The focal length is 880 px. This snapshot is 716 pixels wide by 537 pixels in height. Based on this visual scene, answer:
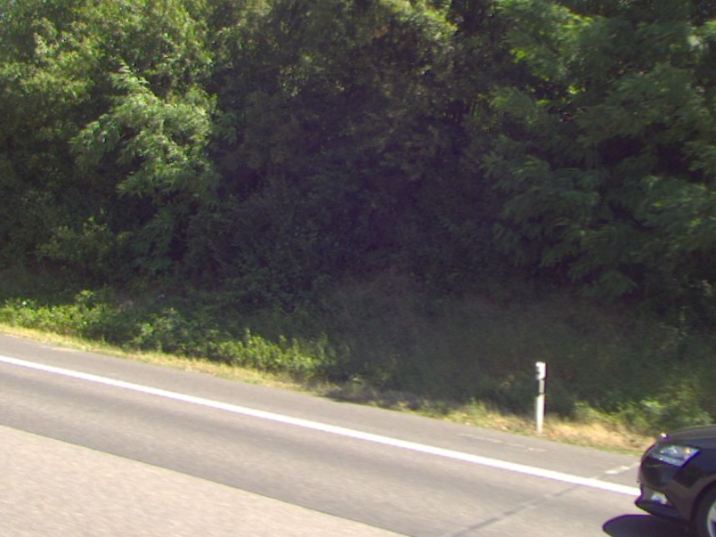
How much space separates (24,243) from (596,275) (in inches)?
637

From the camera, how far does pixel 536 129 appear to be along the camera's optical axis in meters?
17.7

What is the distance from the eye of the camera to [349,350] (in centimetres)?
1785

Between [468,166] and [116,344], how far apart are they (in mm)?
8621

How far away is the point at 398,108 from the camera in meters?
19.1

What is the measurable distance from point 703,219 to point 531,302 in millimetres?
3684

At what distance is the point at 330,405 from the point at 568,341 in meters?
5.64

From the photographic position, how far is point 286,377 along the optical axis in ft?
56.1

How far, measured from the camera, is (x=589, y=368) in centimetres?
1612

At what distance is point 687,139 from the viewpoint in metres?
17.2

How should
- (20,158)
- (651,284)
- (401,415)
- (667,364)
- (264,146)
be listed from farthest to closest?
(20,158) → (264,146) → (651,284) → (667,364) → (401,415)

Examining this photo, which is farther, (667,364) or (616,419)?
(667,364)

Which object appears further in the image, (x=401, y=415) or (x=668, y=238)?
(x=668, y=238)

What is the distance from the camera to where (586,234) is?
56.2ft

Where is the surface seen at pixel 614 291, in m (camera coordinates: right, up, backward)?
(5.02, -0.45, -17.36)

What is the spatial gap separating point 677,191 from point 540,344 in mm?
3625

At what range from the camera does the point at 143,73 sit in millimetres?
23901

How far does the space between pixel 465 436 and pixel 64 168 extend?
16.9 meters

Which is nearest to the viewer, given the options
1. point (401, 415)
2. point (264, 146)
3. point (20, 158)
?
point (401, 415)

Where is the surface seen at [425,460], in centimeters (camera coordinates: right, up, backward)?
(72, -197, -931)

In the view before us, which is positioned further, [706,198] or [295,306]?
[295,306]

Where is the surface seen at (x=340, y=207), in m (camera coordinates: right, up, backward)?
(-0.42, 1.34, -20.46)

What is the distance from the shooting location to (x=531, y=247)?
18.8 m
